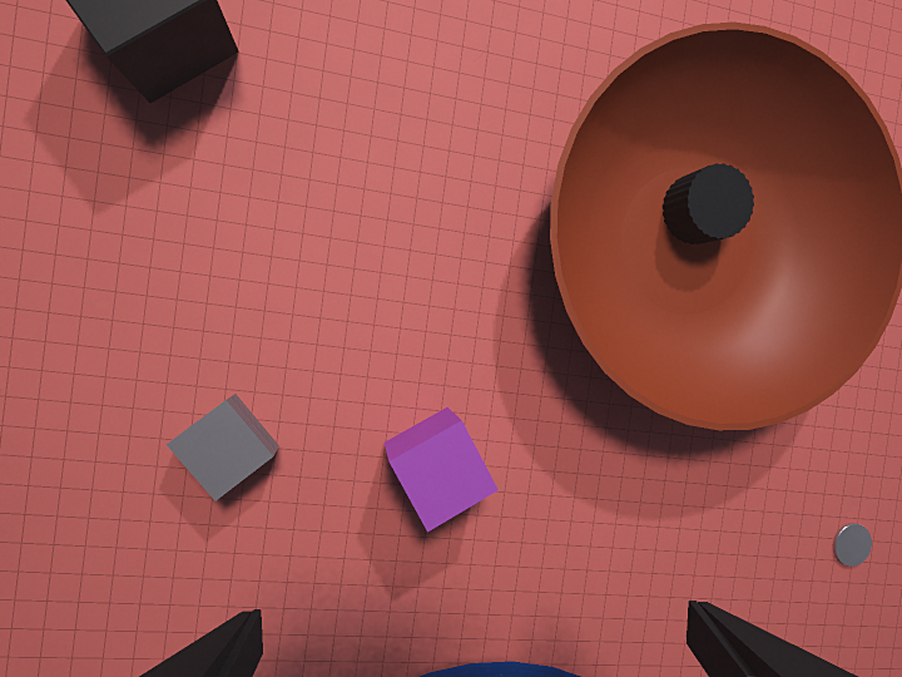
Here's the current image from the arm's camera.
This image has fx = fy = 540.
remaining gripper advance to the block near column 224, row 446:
0.09m
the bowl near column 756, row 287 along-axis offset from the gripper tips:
0.15m
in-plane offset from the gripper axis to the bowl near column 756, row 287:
right: 0.16m; up: 0.08m
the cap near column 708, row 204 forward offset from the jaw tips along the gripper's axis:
0.13m
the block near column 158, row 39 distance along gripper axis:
0.08m
